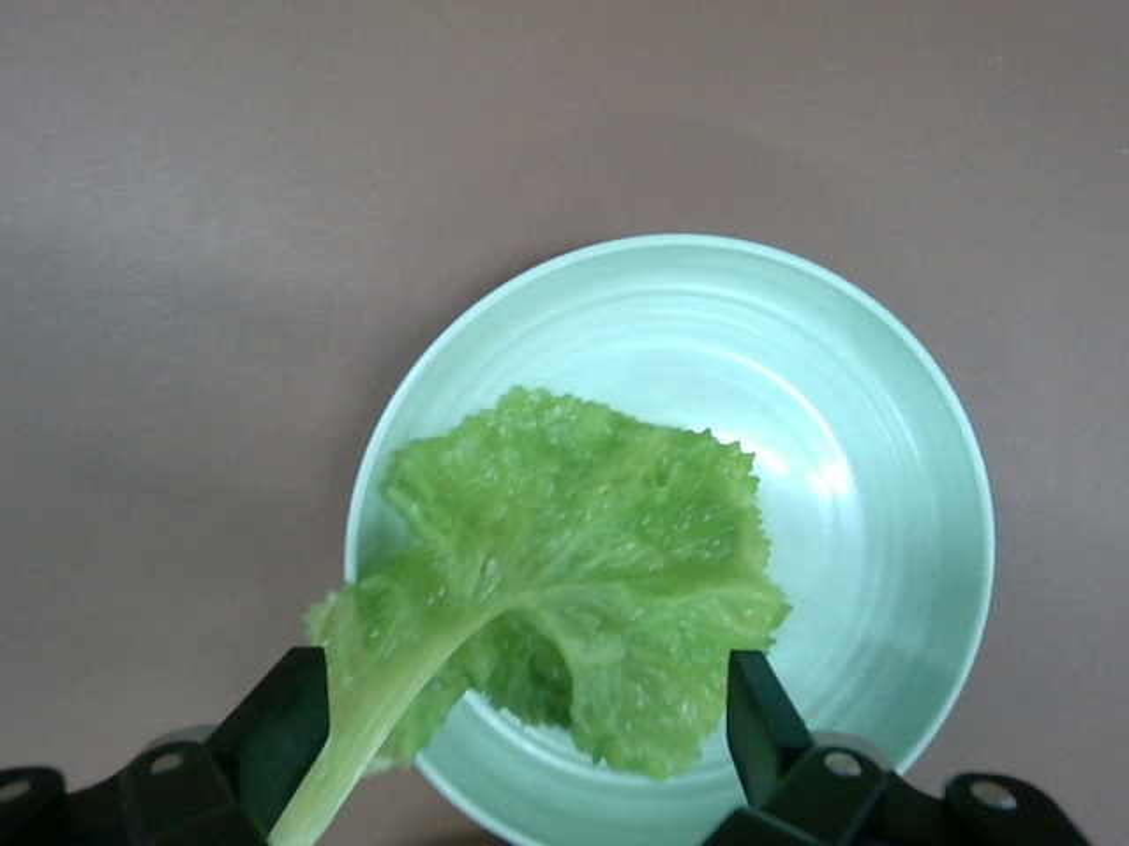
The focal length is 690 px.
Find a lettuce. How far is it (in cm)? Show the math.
Pixel: (577, 580)
Opposite edges: (310, 635), (768, 550)
Span in pixels = √((768 − 310)² + (635 − 550)²) = 466 px
True span ≈ 14.2 cm
Distance = focal length × true span / span in pixels = 690 × 14.2 / 466 = 21.0 cm
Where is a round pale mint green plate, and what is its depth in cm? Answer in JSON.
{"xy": [727, 335], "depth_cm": 21.9}
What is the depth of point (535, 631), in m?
0.213
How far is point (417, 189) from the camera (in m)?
0.219
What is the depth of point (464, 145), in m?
0.219
